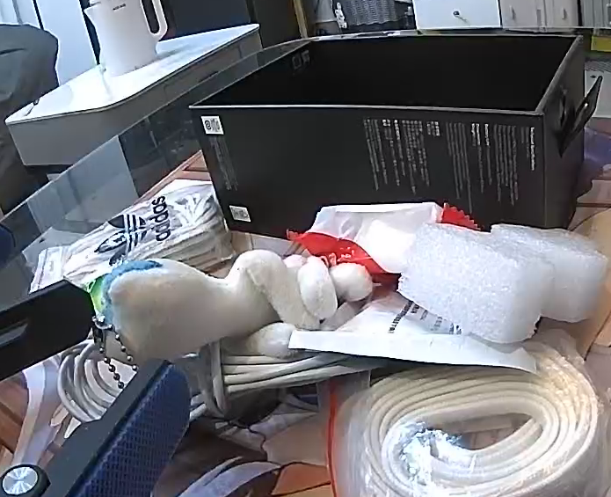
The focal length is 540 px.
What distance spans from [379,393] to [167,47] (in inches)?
61.78

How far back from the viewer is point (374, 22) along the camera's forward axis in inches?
82.44

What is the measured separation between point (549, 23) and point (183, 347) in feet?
6.433

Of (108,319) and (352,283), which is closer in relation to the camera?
(108,319)

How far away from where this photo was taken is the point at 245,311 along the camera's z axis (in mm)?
172

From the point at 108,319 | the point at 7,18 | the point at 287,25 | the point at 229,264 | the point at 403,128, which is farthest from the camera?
the point at 7,18

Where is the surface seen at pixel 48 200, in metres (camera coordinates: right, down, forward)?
(-0.233, -0.039, 0.446)

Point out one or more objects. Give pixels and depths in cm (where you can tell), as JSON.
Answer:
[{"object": "open black box", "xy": [395, 143], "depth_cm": 21.0}, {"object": "bagged white cord", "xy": [474, 442]}, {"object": "kettle", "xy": [126, 25], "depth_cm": 129.1}, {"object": "white plush toy", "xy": [219, 294], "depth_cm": 16.7}]

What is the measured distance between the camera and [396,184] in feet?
0.726

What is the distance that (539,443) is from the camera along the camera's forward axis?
0.127m

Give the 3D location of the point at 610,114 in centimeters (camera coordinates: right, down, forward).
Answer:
(21.1, -9.4, 32.7)

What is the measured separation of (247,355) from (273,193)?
0.369 feet

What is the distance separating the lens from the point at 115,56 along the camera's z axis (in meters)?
1.333

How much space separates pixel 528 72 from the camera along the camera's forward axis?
0.876ft

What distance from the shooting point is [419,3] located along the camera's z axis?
191.7 centimetres

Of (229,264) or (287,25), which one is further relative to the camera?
(287,25)

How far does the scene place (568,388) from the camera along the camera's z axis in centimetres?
13.8

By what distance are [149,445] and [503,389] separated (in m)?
0.098
